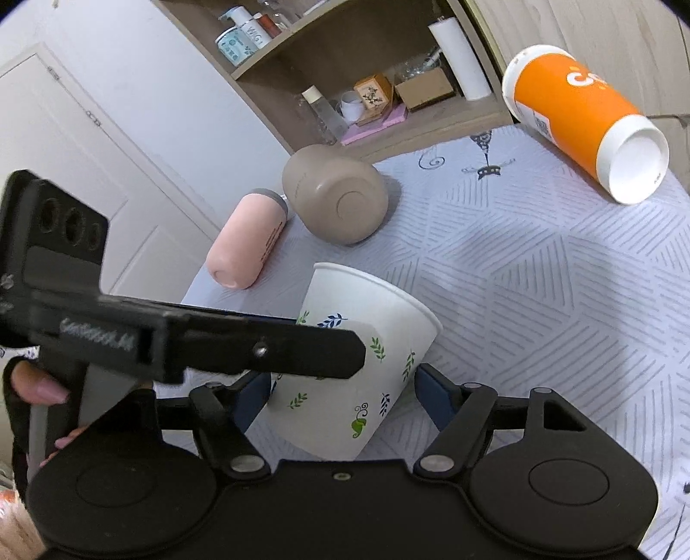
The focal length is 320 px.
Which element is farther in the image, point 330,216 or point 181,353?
point 330,216

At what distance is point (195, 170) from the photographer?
49.65 inches

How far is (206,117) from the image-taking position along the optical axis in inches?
40.39

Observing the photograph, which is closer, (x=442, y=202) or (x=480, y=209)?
(x=480, y=209)

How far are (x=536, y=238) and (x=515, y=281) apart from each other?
3.6cm

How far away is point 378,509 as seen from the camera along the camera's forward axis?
46 mm

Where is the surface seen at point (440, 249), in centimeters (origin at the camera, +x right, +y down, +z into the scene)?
(6.8, -3.5, 21.8)

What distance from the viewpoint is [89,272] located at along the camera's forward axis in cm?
15.4

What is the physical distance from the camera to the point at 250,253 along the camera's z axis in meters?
0.322

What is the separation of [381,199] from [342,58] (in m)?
0.724

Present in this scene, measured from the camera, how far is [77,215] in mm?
133

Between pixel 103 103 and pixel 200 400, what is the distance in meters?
1.659

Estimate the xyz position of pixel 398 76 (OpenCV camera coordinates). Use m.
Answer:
(0.144, -0.578, 0.682)

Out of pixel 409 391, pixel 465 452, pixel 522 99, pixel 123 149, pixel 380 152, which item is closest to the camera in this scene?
pixel 465 452

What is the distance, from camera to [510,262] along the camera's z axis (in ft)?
0.574

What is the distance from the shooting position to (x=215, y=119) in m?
1.030

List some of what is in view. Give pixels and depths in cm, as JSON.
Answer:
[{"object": "pink tumbler", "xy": [248, 239], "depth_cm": 32.3}, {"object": "cup", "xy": [384, 373], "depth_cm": 12.1}]

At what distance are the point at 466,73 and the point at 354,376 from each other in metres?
0.645
